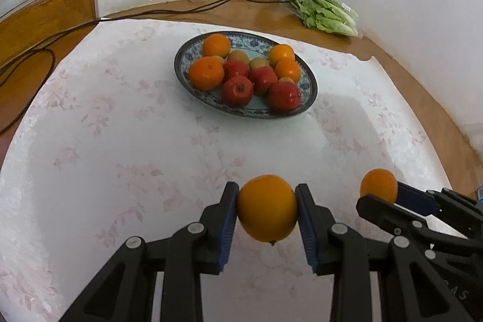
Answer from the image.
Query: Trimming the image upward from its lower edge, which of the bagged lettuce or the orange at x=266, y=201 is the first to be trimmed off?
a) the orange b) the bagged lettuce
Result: a
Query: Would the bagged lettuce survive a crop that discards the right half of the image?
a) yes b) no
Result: b
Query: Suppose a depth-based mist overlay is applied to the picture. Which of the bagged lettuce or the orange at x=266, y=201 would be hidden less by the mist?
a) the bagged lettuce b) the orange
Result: b
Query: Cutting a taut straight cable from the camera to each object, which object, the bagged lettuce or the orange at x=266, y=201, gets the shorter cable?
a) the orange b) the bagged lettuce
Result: a
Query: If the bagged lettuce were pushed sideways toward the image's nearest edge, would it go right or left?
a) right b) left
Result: a
